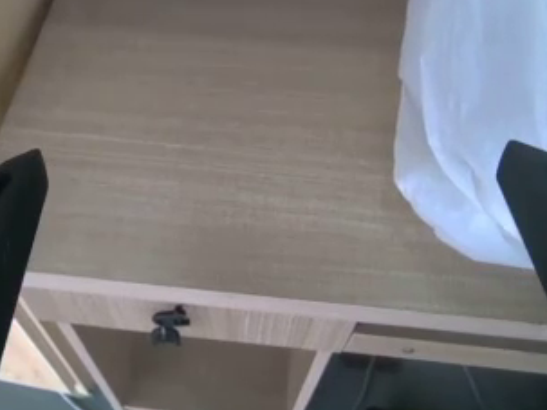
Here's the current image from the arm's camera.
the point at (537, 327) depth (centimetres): 42.7
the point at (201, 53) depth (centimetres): 54.1
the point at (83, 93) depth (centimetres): 50.2
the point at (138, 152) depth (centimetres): 47.3
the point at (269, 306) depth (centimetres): 42.3
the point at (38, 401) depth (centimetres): 103.8
